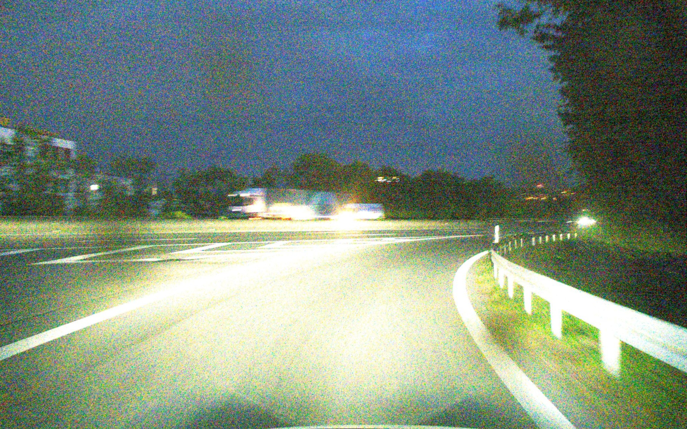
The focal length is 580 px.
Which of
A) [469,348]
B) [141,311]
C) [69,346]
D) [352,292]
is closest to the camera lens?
[69,346]

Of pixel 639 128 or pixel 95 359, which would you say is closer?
pixel 95 359

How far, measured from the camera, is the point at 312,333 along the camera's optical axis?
7.33 metres

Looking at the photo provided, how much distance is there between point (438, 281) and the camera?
14016 millimetres

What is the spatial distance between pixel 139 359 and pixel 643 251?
1170 cm

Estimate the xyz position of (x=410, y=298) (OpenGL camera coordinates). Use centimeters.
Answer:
(117, -157, -1094)

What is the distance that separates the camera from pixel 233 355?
609 centimetres

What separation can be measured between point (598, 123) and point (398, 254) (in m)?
8.14

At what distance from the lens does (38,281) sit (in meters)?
11.2

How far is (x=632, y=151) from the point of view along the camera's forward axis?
41.8ft

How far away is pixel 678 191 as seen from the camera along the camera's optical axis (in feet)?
35.3

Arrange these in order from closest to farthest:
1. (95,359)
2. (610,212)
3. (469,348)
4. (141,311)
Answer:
1. (95,359)
2. (469,348)
3. (141,311)
4. (610,212)

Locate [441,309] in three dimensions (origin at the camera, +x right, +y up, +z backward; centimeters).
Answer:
(156, -159, -977)

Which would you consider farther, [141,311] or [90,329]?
[141,311]

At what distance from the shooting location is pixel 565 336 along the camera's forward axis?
753 centimetres

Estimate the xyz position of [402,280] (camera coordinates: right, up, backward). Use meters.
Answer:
(1.27, -1.58, -13.64)

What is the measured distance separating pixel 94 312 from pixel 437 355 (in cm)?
474

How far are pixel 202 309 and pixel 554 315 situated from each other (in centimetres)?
548

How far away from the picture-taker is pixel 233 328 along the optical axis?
7276mm

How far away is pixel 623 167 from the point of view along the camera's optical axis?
12921mm

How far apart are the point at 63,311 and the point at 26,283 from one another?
3.62 metres

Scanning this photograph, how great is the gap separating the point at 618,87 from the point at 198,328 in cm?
968

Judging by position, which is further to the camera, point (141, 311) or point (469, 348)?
point (141, 311)
